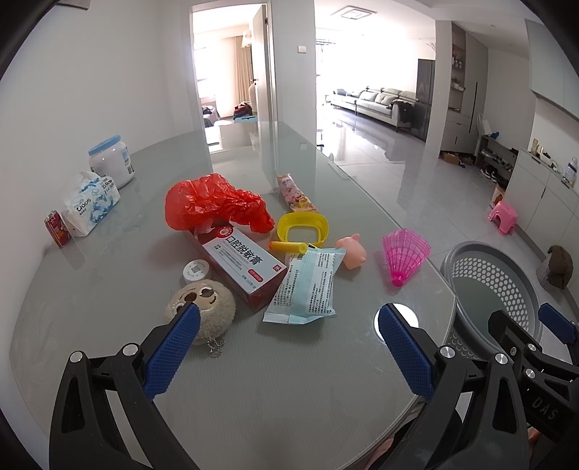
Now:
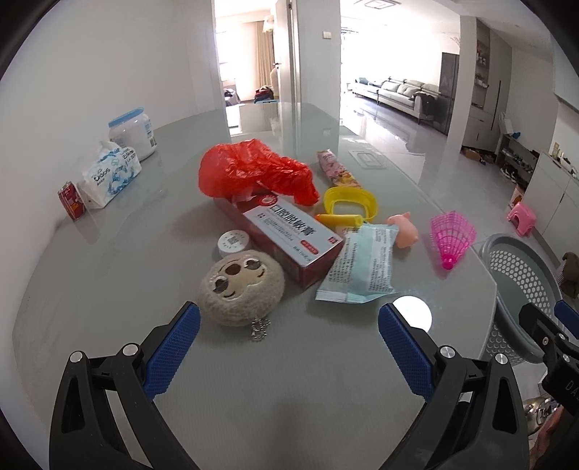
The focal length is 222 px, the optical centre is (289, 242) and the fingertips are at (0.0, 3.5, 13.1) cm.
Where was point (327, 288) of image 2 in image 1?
[273, 311]
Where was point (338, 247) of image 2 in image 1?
[281, 274]
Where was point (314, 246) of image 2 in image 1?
[259, 274]
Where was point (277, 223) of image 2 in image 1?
[230, 254]
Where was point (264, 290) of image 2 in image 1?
[215, 314]
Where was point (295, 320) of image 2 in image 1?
[248, 339]
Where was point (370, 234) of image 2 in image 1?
[314, 259]
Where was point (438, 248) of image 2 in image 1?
[389, 265]
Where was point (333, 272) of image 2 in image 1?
[277, 297]
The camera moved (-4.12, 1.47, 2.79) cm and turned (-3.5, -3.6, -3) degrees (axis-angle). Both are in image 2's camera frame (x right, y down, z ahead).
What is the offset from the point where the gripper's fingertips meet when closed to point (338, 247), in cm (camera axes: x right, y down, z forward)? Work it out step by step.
Same point in image 1: (281, 274)
Lens distortion: small
Without the rotation = (281, 274) rotated by (3.5, 3.6, 3) degrees = (294, 260)
Shift in x = 294 - 338 = -44 px
Pixels from centre = 294 - 289 = 5 px
Depth = (focal length * move right - pixels from centre * move ahead) / shift = (222 * (-4.12) - 5 * 2.79) / (-44) = (-914.64 - 13.95) / (-44) = -928.59 / (-44) = 21.1 cm
Right of the camera = (x - centre x) * depth / focal length = (338 - 289) * 21.1 / 222 = 4.7 cm
Down from the camera = (y - centre y) * depth / focal length = (247 - 242) * 21.1 / 222 = 0.5 cm
From the fingertips = (right, down, depth) - fingertips = (4.7, 0.5, 21.1) - (0.0, 3.5, 13.1) = (4.7, -3.0, 8.0) cm
Between the fingers? no
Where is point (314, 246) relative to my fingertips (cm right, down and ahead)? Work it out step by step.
Same point in image 1: (259, 274)
Lens distortion: small
Without the rotation = (259, 274) rotated by (3.5, 3.6, 3) degrees = (272, 259)
Shift in x = 272 - 314 = -42 px
Pixels from centre = 272 - 289 = -17 px
Depth = (focal length * move right - pixels from centre * move ahead) / shift = (222 * (-4.12) - (-17) * 2.79) / (-42) = (-914.64 - (-47.43)) / (-42) = -867.21 / (-42) = 20.6 cm
Right of the camera = (x - centre x) * depth / focal length = (314 - 289) * 20.6 / 222 = 2.3 cm
Down from the camera = (y - centre y) * depth / focal length = (246 - 242) * 20.6 / 222 = 0.4 cm
From the fingertips = (right, down, depth) - fingertips = (2.3, 0.4, 20.6) - (0.0, 3.5, 13.1) = (2.3, -3.1, 7.5) cm
Between the fingers? no
